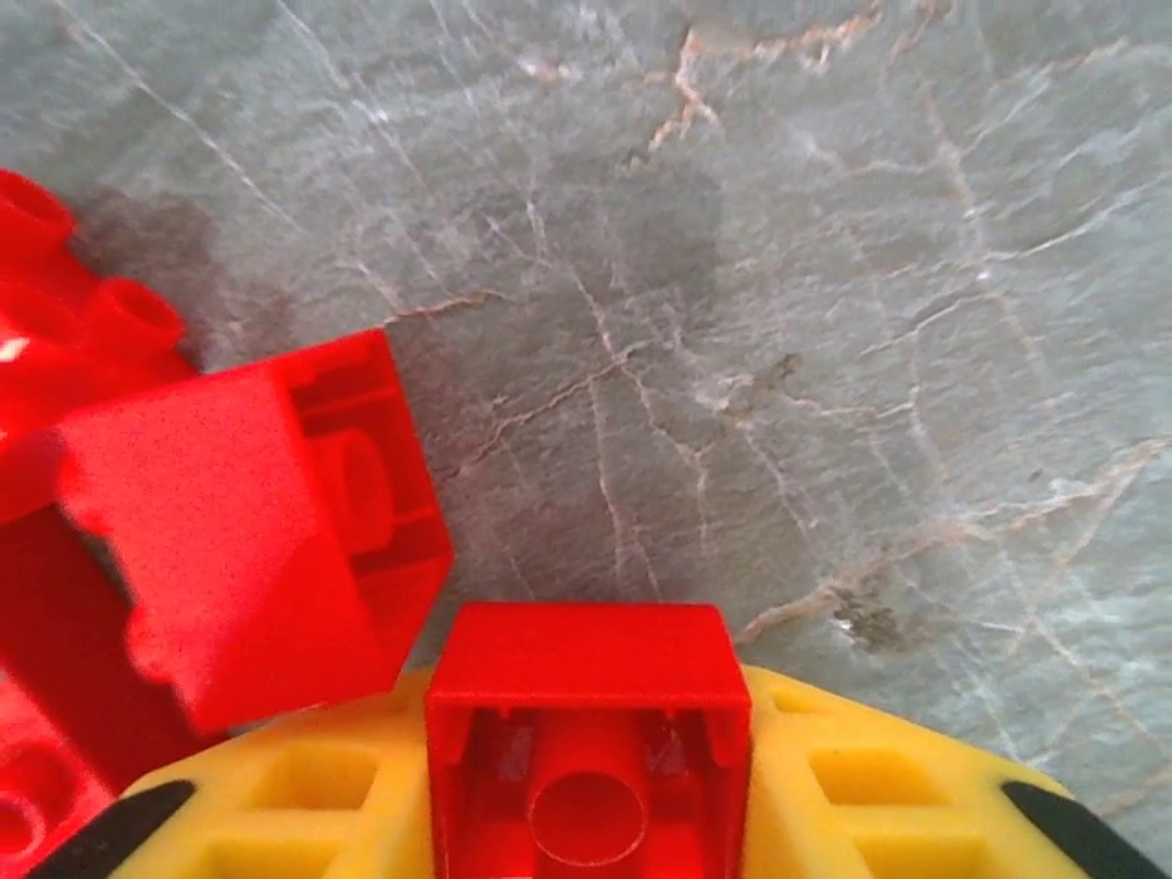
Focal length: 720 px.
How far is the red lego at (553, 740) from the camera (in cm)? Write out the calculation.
Physical size ≈ 3.2 cm
Edges: (427, 740), (749, 740)
Apparent size = 749 - 427 = 322 px
Depth = focal length × physical size / apparent size = 720 × 3.2 / 322 = 7.2 cm
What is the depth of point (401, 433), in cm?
8.6
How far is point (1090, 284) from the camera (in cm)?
8.7
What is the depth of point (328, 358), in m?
0.07
